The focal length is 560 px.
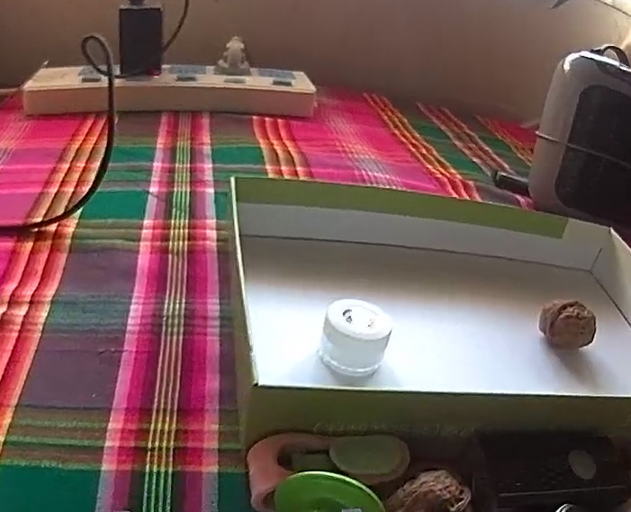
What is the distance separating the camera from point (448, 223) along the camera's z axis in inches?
11.90

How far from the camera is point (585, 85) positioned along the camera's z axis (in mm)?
347

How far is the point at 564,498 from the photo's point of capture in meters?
0.160

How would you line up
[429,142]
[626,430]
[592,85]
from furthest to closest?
[429,142] → [592,85] → [626,430]

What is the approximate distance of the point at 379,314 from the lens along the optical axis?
0.219 m

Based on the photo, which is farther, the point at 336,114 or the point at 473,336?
the point at 336,114

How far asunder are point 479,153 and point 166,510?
0.435 meters

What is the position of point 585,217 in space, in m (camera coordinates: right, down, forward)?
(0.203, -0.038, 0.385)

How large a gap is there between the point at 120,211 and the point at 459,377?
19.7 cm

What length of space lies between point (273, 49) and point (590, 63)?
0.357m

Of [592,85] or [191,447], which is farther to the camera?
[592,85]

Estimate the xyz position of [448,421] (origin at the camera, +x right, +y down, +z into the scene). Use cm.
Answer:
(4.4, 5.2, 17.1)

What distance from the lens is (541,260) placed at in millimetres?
324

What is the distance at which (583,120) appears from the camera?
0.356 meters

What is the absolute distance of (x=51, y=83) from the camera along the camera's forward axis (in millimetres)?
428

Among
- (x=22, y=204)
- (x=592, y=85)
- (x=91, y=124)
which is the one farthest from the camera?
(x=91, y=124)

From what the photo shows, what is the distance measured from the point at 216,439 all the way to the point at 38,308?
0.104 m

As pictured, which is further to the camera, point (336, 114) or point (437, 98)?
point (437, 98)

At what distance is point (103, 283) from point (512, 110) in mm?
576

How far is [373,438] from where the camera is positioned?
0.534 ft

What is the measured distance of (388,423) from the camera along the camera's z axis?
0.166 m

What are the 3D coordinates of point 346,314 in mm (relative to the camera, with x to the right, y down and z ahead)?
(12, 22, 214)

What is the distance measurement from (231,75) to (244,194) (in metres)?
0.249
